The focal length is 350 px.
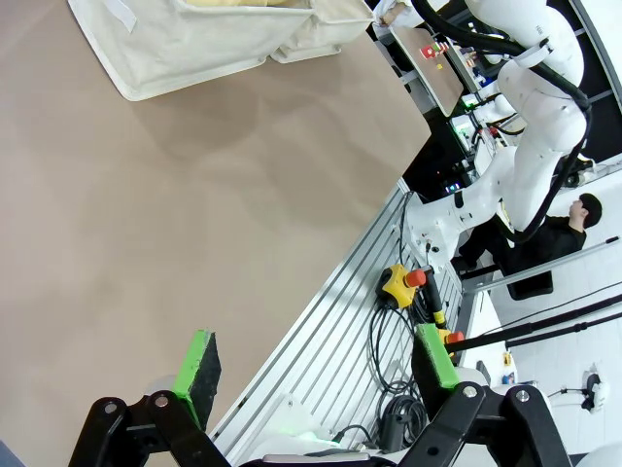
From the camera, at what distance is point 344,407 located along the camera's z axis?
24.25 inches

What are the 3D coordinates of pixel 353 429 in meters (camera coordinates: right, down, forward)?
(0.083, 0.368, 0.612)

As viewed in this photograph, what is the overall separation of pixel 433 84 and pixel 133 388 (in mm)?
2018

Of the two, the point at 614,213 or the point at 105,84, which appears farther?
the point at 614,213

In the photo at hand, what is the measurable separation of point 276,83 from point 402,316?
616 millimetres

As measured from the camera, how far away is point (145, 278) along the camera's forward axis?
30.3 cm

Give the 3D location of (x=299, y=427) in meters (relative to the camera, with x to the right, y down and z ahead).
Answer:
(-0.017, 0.310, 0.525)

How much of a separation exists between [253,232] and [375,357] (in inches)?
17.97

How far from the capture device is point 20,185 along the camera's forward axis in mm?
234

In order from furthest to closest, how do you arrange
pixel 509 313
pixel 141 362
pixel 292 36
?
pixel 509 313, pixel 292 36, pixel 141 362

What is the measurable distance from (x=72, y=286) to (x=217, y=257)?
158 millimetres

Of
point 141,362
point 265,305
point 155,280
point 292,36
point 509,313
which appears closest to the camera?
point 141,362

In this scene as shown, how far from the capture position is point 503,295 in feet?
8.578

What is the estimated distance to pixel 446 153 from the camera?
188.1 cm

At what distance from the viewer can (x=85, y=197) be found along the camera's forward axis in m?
0.281

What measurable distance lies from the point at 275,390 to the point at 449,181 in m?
1.913

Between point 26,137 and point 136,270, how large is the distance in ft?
0.568

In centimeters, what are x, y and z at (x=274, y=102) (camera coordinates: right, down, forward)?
(-5.6, -21.4, 52.3)

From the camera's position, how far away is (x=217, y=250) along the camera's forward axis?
37.2 centimetres

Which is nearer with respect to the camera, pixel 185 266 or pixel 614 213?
pixel 185 266

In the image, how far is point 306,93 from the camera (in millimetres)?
597

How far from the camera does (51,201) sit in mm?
254

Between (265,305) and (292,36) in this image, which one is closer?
(265,305)
